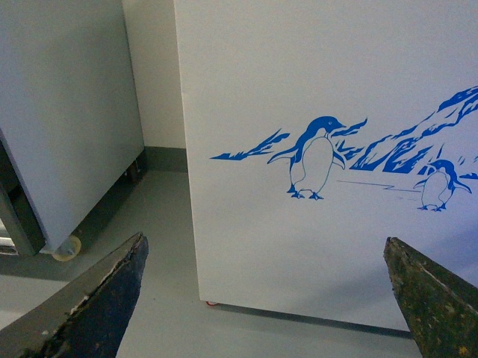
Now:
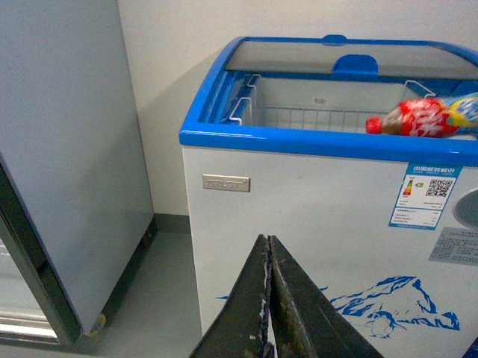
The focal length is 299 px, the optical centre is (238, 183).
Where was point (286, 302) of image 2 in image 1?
on the gripper
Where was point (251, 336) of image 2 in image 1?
on the gripper
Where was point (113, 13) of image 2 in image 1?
[116, 9]
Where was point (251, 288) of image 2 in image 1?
on the gripper
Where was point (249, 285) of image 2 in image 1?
on the gripper
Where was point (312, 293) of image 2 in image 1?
on the gripper
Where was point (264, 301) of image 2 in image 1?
on the gripper
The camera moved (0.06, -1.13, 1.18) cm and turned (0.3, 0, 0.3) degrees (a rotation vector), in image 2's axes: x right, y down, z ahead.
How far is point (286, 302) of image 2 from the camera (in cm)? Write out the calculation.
In image 1: it moves with the camera, so can't triangulate
Depth ≈ 7.2 cm
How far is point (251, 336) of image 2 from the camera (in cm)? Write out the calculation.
In image 1: it moves with the camera, so can't triangulate
Depth ≈ 6.0 cm
